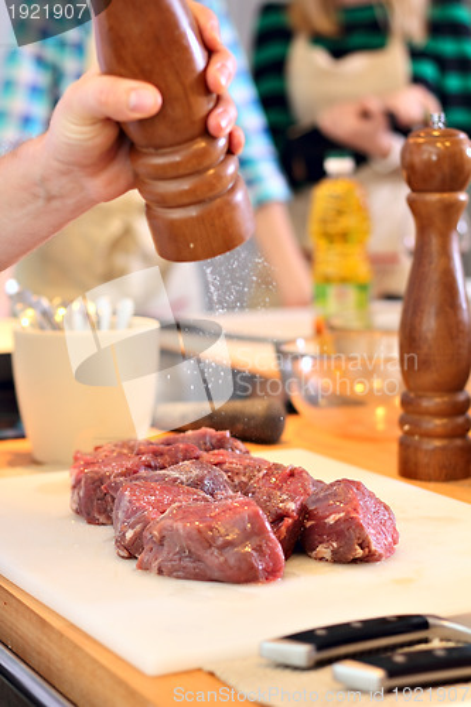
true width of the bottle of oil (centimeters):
8.0
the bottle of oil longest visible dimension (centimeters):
25.8
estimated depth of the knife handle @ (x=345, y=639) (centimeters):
94.9
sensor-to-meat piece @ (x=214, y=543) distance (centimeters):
107.3
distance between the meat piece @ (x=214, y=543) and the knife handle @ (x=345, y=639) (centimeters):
15.2
